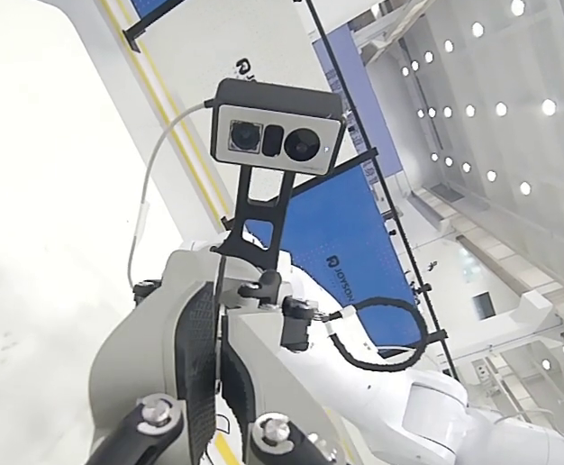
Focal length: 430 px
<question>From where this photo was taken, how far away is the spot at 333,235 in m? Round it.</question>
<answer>around 3.2 m</answer>
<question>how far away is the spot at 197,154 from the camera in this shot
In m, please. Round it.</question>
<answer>around 3.4 m</answer>
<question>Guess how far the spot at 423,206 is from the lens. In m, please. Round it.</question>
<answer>around 7.4 m</answer>
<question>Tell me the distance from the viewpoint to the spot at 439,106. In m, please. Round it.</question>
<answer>around 7.3 m</answer>
